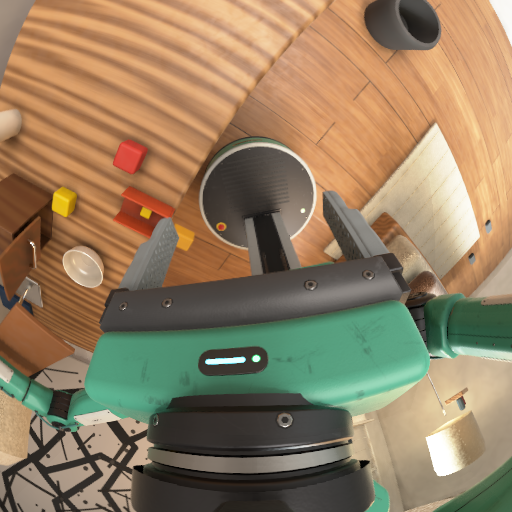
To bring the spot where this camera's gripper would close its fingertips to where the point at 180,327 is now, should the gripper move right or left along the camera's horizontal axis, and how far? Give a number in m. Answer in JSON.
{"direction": "left", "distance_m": 0.018}

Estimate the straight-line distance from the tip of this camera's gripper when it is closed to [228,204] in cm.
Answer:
92.7

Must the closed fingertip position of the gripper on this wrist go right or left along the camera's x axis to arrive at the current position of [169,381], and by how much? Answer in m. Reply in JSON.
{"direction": "left", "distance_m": 0.017}

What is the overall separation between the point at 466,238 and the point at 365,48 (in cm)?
213.0

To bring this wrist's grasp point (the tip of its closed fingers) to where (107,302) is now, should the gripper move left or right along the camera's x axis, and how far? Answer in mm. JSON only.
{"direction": "left", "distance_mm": 66}

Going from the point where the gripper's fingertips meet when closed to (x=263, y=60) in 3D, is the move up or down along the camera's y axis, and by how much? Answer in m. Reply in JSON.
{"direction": "up", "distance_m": 0.375}

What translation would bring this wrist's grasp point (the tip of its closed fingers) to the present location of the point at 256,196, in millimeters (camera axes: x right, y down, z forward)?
(9, -249, 884)

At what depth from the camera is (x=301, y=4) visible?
10.32 inches

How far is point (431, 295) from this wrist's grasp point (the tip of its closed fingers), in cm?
41.0

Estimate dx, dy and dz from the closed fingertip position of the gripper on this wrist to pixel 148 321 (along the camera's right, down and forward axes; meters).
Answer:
(-0.031, 0.053, -0.091)

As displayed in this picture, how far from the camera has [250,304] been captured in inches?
2.79

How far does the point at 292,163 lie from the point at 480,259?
124.34 inches

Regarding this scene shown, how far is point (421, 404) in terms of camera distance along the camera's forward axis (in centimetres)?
252.3

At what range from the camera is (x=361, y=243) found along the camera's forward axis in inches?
4.07

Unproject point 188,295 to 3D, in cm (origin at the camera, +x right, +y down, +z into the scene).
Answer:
(-2.4, 1.4, 7.8)

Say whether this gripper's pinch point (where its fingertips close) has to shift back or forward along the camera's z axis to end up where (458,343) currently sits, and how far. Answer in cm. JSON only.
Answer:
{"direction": "forward", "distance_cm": 7.1}

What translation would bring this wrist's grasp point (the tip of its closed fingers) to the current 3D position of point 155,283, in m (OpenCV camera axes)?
(-0.052, 0.046, -0.037)

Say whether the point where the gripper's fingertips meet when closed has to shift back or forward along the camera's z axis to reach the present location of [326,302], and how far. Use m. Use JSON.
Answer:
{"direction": "back", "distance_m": 0.096}

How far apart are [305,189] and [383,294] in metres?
1.054

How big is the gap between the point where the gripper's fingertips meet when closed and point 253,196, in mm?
917
